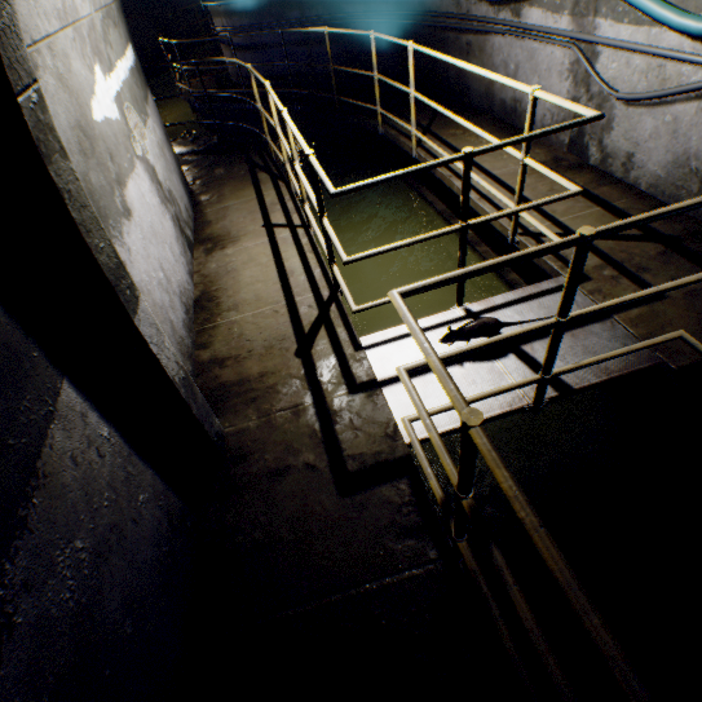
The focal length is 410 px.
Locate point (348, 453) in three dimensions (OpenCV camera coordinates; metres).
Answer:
(-0.02, 0.66, 2.69)

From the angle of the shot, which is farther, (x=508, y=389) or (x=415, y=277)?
(x=415, y=277)

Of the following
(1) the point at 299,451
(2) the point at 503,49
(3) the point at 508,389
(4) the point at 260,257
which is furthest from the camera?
(2) the point at 503,49

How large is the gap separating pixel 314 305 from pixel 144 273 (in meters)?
1.47

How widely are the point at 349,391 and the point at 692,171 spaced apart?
140 inches

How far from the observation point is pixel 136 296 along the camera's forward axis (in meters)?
1.98

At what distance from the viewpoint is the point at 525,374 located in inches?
116

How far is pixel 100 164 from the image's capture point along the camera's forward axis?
8.41 feet

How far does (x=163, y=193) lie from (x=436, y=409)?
3540 mm

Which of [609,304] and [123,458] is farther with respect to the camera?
[609,304]

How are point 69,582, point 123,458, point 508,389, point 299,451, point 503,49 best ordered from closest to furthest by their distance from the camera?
point 69,582 → point 123,458 → point 508,389 → point 299,451 → point 503,49

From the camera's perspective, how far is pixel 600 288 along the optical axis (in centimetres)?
341

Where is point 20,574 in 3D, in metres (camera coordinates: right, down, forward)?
(-0.93, 0.63, 1.11)

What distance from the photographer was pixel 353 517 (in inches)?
94.4

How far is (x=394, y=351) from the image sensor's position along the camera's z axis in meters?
3.28

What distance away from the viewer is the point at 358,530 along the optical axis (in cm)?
235

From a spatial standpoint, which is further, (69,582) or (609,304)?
(609,304)

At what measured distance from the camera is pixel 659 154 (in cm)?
398

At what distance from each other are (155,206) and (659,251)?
4398mm

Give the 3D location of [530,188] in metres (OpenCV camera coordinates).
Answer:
(1.95, -1.78, 4.64)

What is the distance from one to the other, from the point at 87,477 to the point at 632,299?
2.71 m

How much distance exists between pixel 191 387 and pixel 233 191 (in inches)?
167

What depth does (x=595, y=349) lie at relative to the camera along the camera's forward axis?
3016 millimetres
